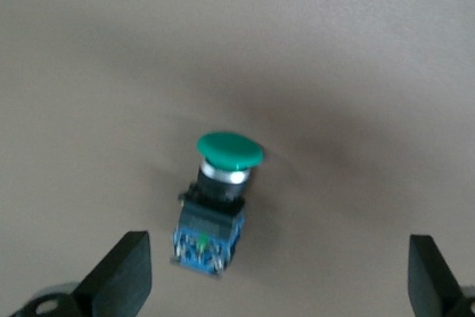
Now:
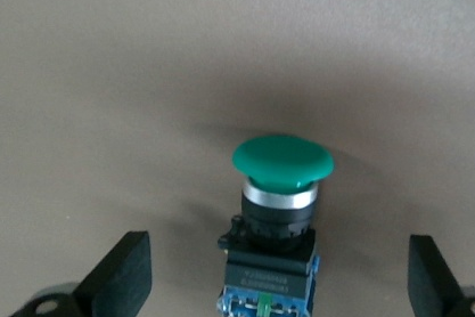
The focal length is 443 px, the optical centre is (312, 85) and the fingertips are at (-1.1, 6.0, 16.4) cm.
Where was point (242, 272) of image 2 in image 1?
[191, 218]
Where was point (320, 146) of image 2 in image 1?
[257, 144]
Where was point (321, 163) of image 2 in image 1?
[255, 155]
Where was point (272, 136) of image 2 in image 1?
[227, 132]
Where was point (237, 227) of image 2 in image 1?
[192, 190]
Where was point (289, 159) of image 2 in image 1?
[235, 149]
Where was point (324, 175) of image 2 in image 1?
[256, 163]
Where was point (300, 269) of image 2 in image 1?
[229, 222]
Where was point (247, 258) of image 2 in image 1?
[195, 209]
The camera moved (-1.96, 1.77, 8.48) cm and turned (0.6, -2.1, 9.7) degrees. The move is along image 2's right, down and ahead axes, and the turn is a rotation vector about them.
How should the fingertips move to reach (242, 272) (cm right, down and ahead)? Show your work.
Same point in image 1: (191, 218)
Lens distortion: small
Without the rotation = (191, 218) rotated by (-0.6, 2.1, -9.7) degrees = (232, 239)
Parallax in y = 239 - 272 = -33 px
Pixels from centre = 239 - 85 = 154 px
Depth = (focal length * move down - pixels from centre * move ahead) / parallax = (443 * 1.77 - 154 * 8.48) / (-33) = (784.11 - 1305.92) / (-33) = -521.81 / (-33) = 15.8 cm
Right of the camera = (x - centre x) * depth / focal length = (242 - 312) * 15.8 / 443 = -2.5 cm
Down from the camera = (y - centre y) * depth / focal length = (272 - 85) * 15.8 / 443 = 6.7 cm
From the fingertips = (right, down, depth) - fingertips = (-2.5, 6.7, 15.8) - (-1.1, 6.0, 16.4) = (-1.4, 0.7, -0.6) cm
Between the fingers? yes
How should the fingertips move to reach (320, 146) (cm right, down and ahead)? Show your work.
Same point in image 1: (257, 144)
Lens distortion: small
Without the rotation = (257, 144) rotated by (-0.6, 2.1, -9.7) degrees = (284, 156)
Parallax in x = 284 - 320 = -36 px
Pixels from centre = 284 - 312 = -28 px
Depth = (focal length * move right - pixels from centre * move ahead) / parallax = (443 * (-1.96) - (-28) * 8.48) / (-36) = (-868.28 - (-237.44)) / (-36) = -630.84 / (-36) = 17.5 cm
Right of the camera = (x - centre x) * depth / focal length = (320 - 312) * 17.5 / 443 = 0.3 cm
Down from the camera = (y - centre y) * depth / focal length = (146 - 85) * 17.5 / 443 = 2.4 cm
From the fingertips = (right, down, depth) - fingertips = (0.3, 2.4, 17.5) - (-1.1, 6.0, 16.4) = (1.4, -3.6, 1.1) cm
Between the fingers? no
